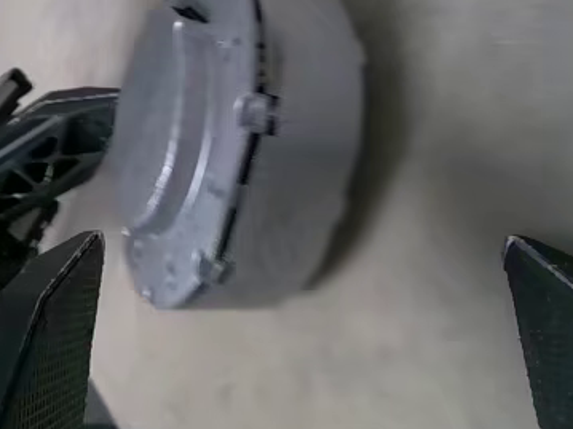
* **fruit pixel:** not visible
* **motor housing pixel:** (307,163)
